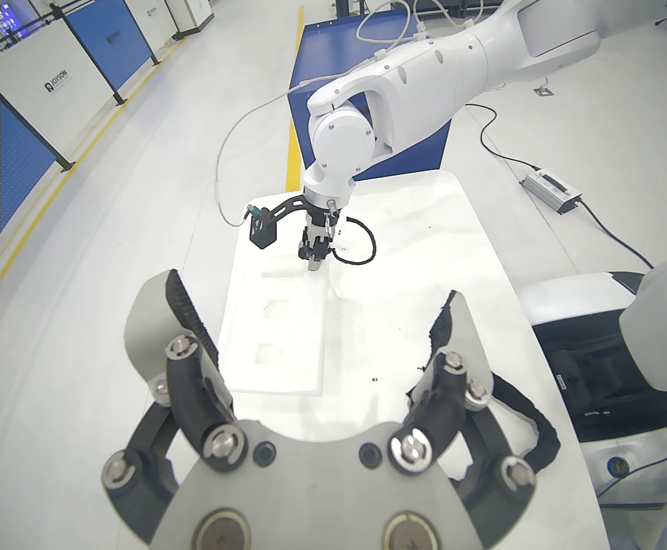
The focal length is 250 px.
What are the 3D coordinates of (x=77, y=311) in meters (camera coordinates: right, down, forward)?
(-1.496, 0.200, 1.459)

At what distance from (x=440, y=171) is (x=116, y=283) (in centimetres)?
184.2

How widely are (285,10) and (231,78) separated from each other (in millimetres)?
2755

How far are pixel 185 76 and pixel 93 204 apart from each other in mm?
2484

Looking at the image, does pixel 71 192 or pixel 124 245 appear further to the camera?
pixel 71 192

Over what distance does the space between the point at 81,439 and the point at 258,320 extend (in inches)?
52.23

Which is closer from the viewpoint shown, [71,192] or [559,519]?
[559,519]

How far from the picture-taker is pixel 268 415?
0.428 m

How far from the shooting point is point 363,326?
19.12 inches

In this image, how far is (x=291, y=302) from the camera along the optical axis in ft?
1.670

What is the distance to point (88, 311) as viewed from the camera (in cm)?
144.7

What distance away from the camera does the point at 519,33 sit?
232mm

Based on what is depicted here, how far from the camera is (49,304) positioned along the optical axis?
5.039 ft

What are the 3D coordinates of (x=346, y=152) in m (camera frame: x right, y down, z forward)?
(0.033, -0.154, 0.301)

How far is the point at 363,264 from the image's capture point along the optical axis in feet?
1.838

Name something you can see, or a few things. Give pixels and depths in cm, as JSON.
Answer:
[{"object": "foam tray", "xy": [276, 324], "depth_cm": 48.7}]

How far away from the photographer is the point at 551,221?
122.4 cm

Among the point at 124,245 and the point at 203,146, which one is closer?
the point at 124,245
